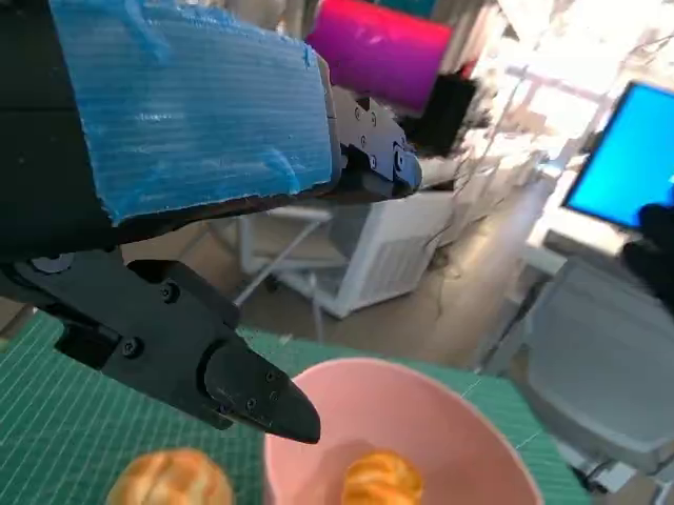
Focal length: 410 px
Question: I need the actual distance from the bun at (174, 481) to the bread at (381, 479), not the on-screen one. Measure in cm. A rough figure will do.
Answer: 15 centimetres.

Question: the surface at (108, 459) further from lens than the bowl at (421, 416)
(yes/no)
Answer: No.

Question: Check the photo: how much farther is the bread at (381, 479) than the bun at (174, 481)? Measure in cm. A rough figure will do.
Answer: 5 centimetres.

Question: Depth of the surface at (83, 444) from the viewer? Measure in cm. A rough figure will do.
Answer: 31 centimetres.

